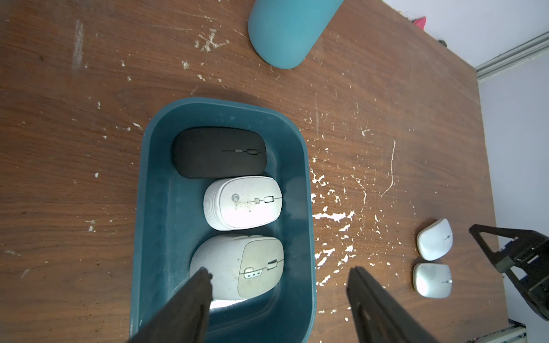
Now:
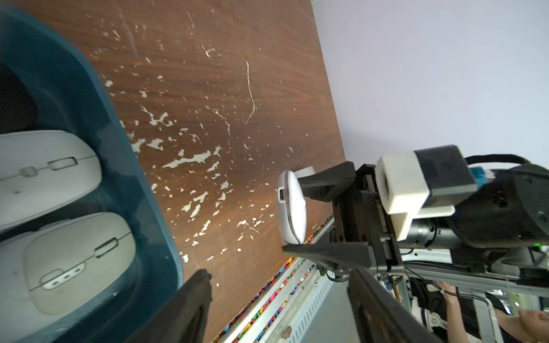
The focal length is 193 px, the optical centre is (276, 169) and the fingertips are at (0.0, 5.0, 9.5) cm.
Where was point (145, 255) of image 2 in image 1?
[285, 281]
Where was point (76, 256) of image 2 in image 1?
[260, 263]
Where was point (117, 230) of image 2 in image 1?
[278, 254]
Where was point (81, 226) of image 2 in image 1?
[267, 244]
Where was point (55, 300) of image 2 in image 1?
[244, 287]
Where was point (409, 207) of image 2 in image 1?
out of view
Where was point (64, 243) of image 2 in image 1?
[258, 252]
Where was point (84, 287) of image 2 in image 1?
[256, 287]
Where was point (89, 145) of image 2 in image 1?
[281, 190]
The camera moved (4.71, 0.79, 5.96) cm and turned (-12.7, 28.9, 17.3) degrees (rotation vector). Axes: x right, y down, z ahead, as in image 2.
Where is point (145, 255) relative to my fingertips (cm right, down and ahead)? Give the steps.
Same point in image 1: (285, 281)
Lens distortion: small
With the camera's turn undone = (285, 281) rotated by (12.7, -28.9, -17.3) degrees = (214, 242)
Shift in x = 214 - 145 = 69 px
Pixels from centre = 214 - 276 = -62 px
Depth = (focal length * move right - pixels from centre * move ahead) / shift = (193 * 4.71 - (-62) * 5.96) / 69 = (909.03 - (-369.52)) / 69 = 1278.55 / 69 = 18.5 cm
Right of the camera ≈ -12.6 cm
Down from the camera ≈ 7.8 cm
From the fingertips = (right, down, depth) - fingertips = (-12.6, 7.8, 18.5) - (0.0, 5.0, 9.5) = (-12.6, 2.8, 9.0) cm
Would closing now pinch that exact spot? no
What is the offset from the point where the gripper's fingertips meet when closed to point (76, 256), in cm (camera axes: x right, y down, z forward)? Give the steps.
Same point in image 1: (260, 263)
Lens distortion: small
With the camera's turn undone = (260, 263) rotated by (12.7, -28.9, -17.3) degrees = (182, 239)
Shift in x = 182 - 76 = 106 px
Pixels from centre = 182 - 276 = -94 px
Depth = (focal length * move right - pixels from centre * move ahead) / shift = (193 * 4.71 - (-94) * 5.96) / 106 = (909.03 - (-560.24)) / 106 = 1469.27 / 106 = 13.9 cm
Right of the camera ≈ -14.5 cm
Down from the camera ≈ 5.9 cm
From the fingertips = (right, down, depth) - fingertips = (-14.5, 5.9, 13.9) - (0.0, 5.0, 9.5) = (-14.5, 0.9, 4.4) cm
Would closing now pinch that exact spot? no
